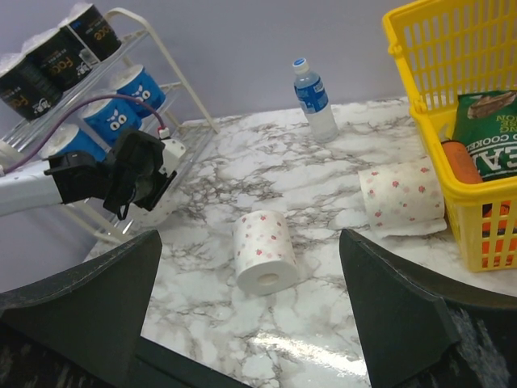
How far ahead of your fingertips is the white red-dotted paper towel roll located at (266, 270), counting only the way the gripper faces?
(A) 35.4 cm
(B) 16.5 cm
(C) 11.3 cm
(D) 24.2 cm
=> B
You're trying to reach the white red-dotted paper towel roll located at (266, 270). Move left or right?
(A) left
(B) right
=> B
